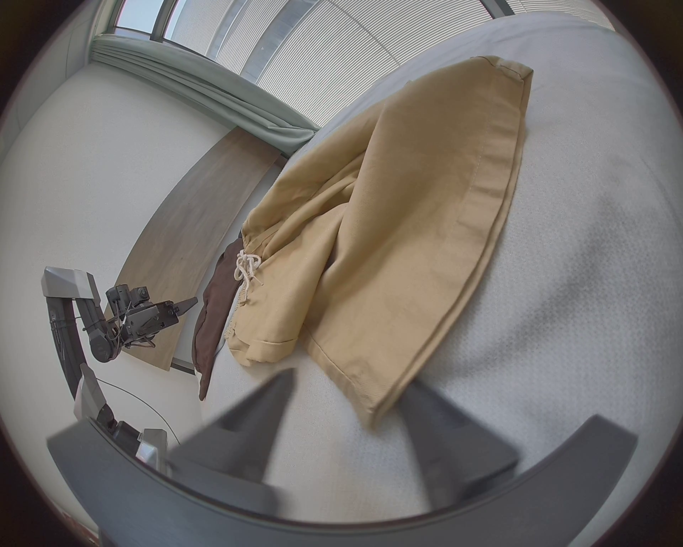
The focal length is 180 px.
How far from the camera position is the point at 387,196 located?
0.344 ft

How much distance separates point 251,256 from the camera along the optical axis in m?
0.32

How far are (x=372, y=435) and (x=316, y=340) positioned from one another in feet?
0.23

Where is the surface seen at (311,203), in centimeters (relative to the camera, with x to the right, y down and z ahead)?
(-3.2, -7.7, 19.0)

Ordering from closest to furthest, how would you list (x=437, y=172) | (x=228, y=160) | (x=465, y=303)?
(x=465, y=303), (x=437, y=172), (x=228, y=160)

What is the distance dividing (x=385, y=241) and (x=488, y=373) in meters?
0.09

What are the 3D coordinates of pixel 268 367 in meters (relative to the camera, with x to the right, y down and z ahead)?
(-0.072, 0.092, 0.165)

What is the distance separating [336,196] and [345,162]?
33mm

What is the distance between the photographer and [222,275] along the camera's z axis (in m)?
0.43

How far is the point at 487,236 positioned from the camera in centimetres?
7.1

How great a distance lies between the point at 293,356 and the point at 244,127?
1.39 meters

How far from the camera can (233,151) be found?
3.117 ft

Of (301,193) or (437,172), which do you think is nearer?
(437,172)

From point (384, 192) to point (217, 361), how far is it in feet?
1.45

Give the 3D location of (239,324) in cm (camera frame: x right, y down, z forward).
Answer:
(-15.1, 7.4, 25.0)

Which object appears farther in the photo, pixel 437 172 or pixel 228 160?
pixel 228 160

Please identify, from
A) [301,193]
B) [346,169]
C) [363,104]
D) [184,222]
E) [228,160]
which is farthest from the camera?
[228,160]

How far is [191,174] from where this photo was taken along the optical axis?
0.78 metres

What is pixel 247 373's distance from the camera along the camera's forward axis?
19.7 centimetres

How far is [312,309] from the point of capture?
0.14 metres

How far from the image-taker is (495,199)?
7.3 centimetres

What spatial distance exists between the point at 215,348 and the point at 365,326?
40.2cm

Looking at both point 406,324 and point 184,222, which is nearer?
point 406,324
